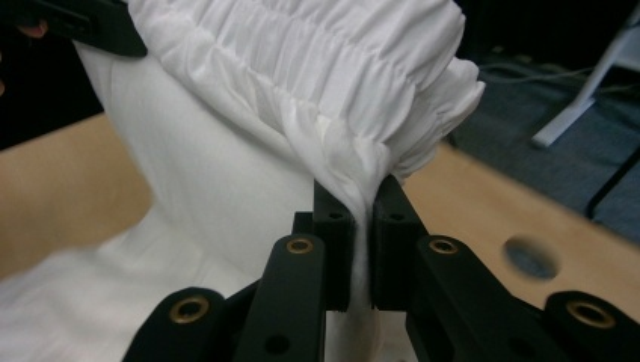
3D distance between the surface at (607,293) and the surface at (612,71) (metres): 1.894
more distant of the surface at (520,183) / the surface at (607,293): surface at (520,183)
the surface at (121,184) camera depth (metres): 0.389
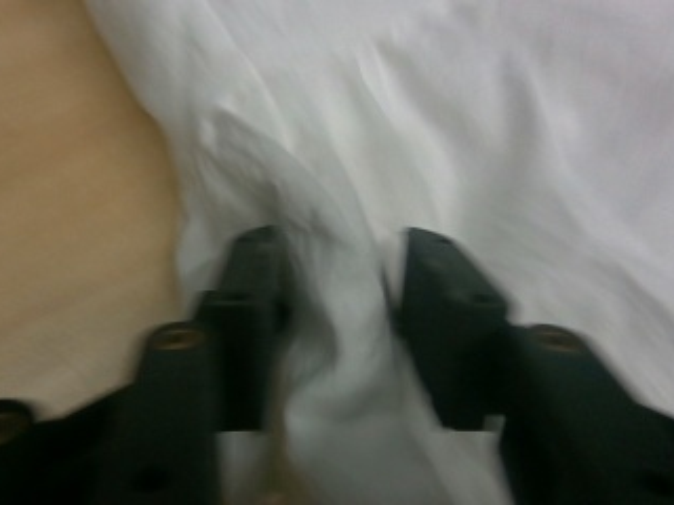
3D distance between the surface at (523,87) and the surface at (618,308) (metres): 0.090
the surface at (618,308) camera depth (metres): 0.138
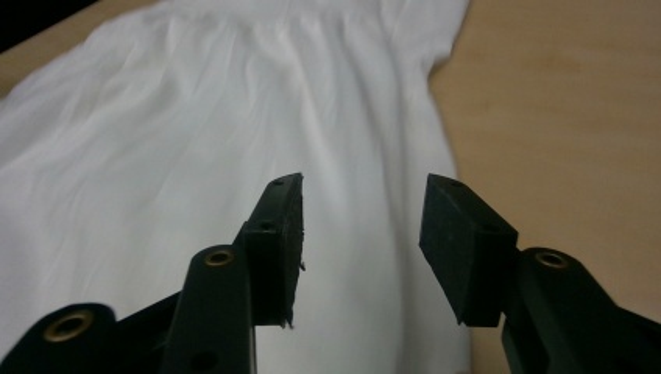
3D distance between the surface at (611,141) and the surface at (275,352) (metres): 0.233
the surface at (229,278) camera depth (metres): 0.064
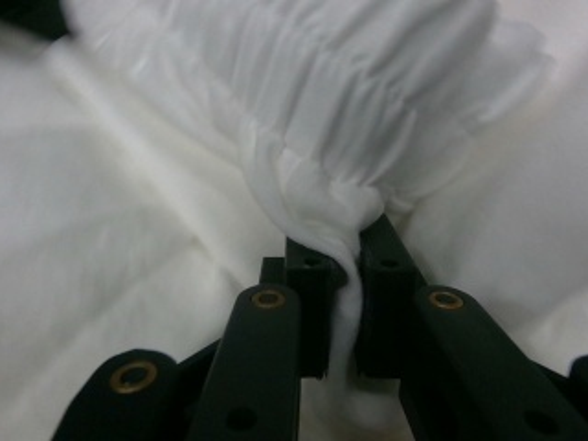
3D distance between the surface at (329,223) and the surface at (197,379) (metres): 0.045
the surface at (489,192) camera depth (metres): 0.129
